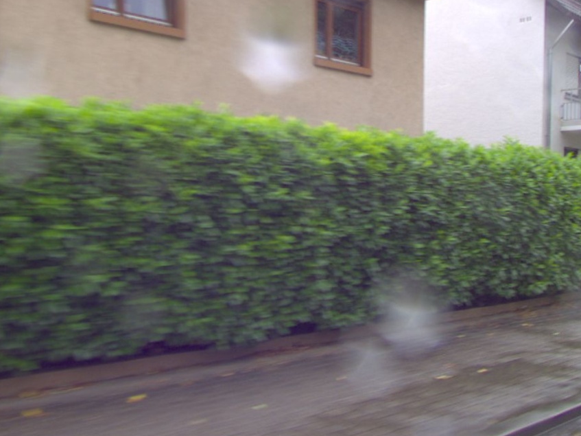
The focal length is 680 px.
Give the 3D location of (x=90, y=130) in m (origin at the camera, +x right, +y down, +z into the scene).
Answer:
(-1.54, -0.65, 5.14)

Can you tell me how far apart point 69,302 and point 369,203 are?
3400 millimetres

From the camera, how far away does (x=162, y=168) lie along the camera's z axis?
544 centimetres

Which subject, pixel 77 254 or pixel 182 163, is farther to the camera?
pixel 182 163

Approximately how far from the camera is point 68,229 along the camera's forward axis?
485 centimetres

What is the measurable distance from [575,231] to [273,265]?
5762 mm

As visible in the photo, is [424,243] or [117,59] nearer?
[424,243]

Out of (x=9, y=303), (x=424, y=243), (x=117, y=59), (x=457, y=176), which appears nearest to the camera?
(x=9, y=303)

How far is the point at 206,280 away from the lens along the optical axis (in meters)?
5.71

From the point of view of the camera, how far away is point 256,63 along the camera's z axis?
40.3 ft

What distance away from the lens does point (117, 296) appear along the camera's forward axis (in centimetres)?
521

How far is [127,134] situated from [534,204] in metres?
6.12

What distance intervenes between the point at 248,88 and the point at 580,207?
5723mm

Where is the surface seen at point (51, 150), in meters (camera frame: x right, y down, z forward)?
(-1.74, -0.48, 4.85)

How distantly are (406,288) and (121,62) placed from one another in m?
5.63

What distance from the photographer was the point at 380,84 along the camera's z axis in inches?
580

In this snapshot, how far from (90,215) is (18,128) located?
79 cm

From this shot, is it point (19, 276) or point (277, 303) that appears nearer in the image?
point (19, 276)

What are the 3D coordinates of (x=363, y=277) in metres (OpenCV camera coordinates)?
(0.76, 0.61, 7.27)

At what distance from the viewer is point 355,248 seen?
7.00 meters

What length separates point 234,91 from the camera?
11917 millimetres

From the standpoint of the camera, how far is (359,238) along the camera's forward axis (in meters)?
7.04

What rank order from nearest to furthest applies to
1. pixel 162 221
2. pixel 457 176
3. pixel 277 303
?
pixel 162 221
pixel 277 303
pixel 457 176
